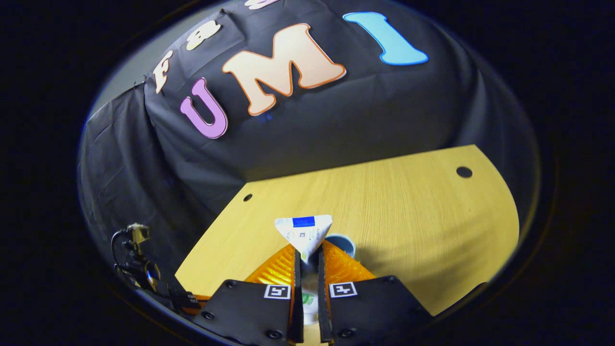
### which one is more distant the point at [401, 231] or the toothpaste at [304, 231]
It would be the point at [401, 231].

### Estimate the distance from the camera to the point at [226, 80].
Looks like 428 millimetres.

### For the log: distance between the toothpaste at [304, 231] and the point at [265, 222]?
It's about 402 millimetres.

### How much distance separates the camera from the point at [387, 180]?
It's roughly 397 millimetres from the lens.

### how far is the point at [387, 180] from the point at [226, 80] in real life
Roughly 706 millimetres.

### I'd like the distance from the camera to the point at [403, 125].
About 403 millimetres.

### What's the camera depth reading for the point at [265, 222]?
The camera is 471 millimetres from the point at [265, 222].

